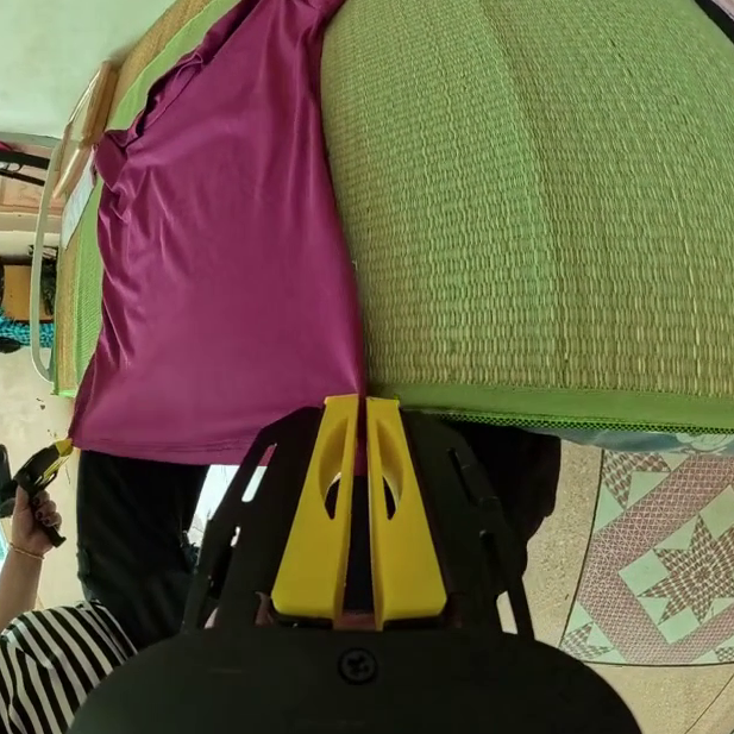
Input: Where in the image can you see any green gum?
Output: I can't find the green gum in this picture.
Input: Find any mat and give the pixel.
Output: [595, 186]
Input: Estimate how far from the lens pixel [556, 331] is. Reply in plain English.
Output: Somewhere near 165 millimetres.
